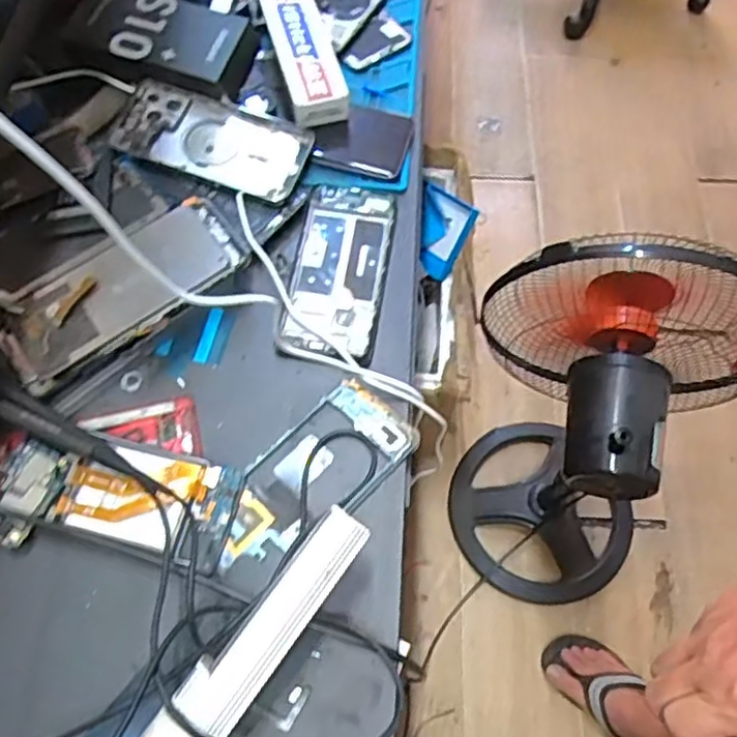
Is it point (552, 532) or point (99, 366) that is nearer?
point (99, 366)

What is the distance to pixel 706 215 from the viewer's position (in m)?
1.552

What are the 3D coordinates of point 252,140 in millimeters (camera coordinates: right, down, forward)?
(-98, -193, 573)

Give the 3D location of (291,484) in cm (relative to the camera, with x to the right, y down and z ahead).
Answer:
(-5.3, 8.1, 47.0)

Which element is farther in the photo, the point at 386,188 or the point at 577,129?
the point at 577,129

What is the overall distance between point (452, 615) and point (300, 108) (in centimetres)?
90.2

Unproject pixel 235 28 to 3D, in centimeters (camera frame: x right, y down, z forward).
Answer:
(-11.6, -29.7, 59.3)

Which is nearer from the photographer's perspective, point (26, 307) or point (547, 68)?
point (26, 307)

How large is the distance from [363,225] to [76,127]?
26.1 centimetres

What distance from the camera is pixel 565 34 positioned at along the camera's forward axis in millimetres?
1762

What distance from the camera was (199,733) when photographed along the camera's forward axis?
355 mm

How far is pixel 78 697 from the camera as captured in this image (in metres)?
0.411

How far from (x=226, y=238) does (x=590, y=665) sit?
3.090 ft

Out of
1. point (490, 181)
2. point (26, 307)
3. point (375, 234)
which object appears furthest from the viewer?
point (490, 181)

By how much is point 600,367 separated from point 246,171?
44.1cm

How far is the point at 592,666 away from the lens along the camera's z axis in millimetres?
1093

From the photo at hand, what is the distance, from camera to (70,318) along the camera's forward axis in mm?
483

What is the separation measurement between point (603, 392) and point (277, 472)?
1.390 ft

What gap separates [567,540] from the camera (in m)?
1.195

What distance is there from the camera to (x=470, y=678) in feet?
3.710

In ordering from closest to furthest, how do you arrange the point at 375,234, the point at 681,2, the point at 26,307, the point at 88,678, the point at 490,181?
the point at 88,678, the point at 26,307, the point at 375,234, the point at 490,181, the point at 681,2

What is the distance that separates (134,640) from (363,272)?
30.7cm

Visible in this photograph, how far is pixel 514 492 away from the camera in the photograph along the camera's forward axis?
1.219m
